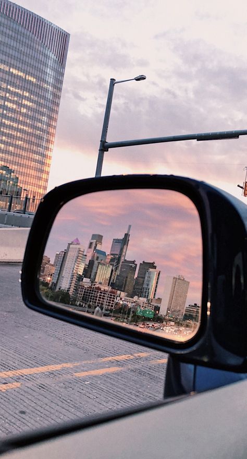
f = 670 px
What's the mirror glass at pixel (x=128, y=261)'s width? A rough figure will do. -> About 170 mm
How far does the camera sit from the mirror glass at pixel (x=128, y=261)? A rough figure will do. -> About 719 mm
